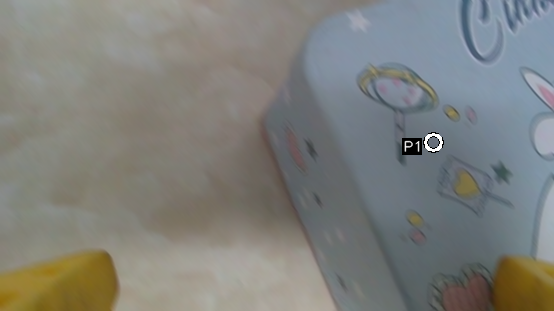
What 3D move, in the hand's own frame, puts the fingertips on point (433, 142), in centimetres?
right: 3.4, up: 2.7, forward: 2.0
